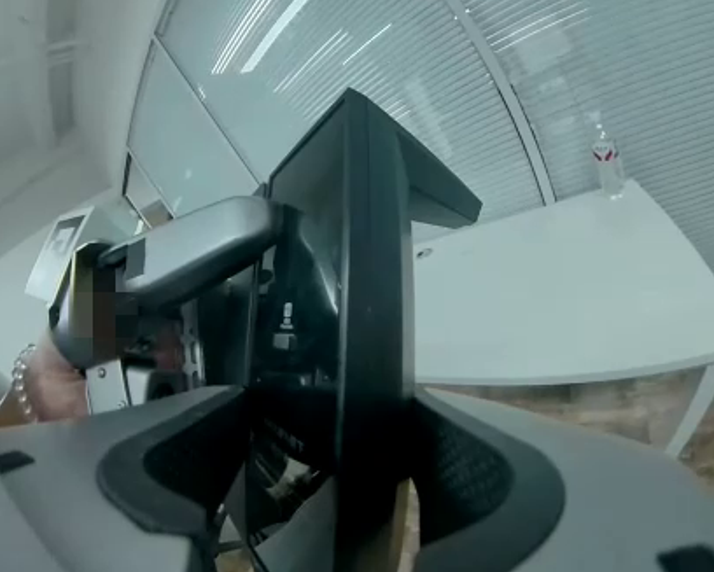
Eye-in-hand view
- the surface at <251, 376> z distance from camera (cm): 12
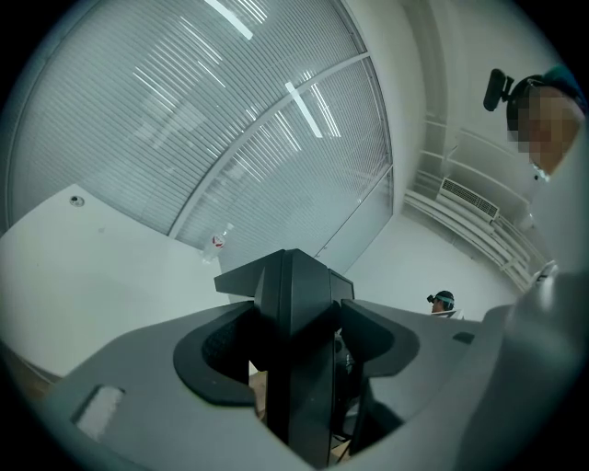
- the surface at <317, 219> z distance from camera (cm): 107
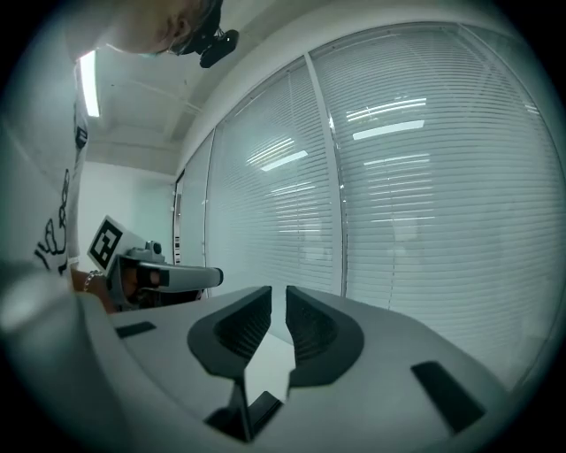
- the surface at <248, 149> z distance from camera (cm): 80
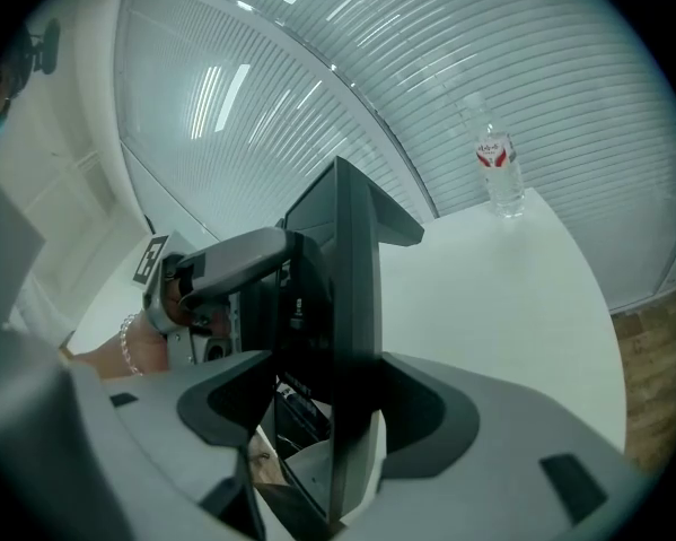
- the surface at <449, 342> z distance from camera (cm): 22
